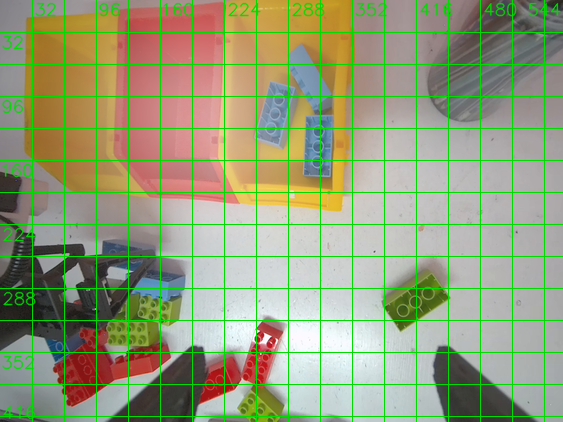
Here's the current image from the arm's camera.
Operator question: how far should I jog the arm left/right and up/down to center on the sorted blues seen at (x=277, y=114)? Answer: 0.044 m to the left and 0.059 m up, then it's aligned.
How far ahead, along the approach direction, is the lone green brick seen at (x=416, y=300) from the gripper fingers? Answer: 0.143 m from the fingertips.
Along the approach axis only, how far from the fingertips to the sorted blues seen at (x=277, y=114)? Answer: 0.252 m.
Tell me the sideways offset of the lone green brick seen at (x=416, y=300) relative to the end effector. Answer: Maybe 0.111 m to the right.
